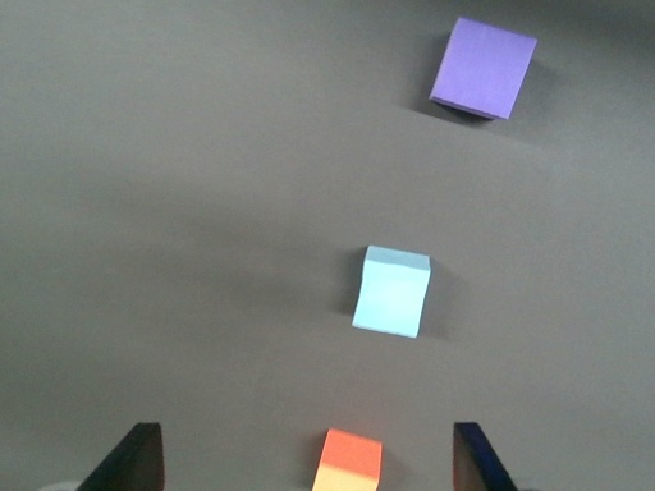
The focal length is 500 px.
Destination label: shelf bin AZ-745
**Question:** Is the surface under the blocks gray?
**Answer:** Yes, it is

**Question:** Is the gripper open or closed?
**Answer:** It's open

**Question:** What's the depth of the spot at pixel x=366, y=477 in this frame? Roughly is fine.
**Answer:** 0.47 meters.

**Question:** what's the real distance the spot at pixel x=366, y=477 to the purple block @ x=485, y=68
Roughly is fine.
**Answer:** 0.38 meters.

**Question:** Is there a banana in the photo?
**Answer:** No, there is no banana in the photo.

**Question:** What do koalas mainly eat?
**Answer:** Koalas mainly eat eucalyptus leaves.

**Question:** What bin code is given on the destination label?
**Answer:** The bin code on the label is AZ-745.

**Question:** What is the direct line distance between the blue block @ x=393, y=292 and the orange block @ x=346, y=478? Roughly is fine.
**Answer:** 0.19 meters.

